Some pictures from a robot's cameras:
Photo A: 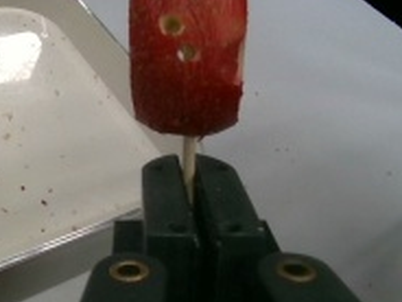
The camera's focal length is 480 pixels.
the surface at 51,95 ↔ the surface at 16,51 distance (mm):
31
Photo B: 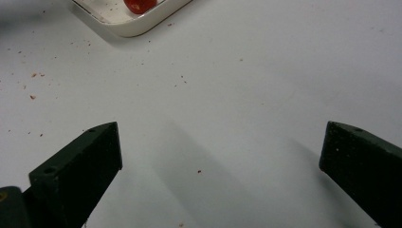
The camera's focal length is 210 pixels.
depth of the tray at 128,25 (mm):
168
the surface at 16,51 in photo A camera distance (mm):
213
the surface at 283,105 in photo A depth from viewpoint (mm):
281
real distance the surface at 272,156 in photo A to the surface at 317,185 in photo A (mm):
26
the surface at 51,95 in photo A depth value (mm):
203
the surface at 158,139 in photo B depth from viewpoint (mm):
126
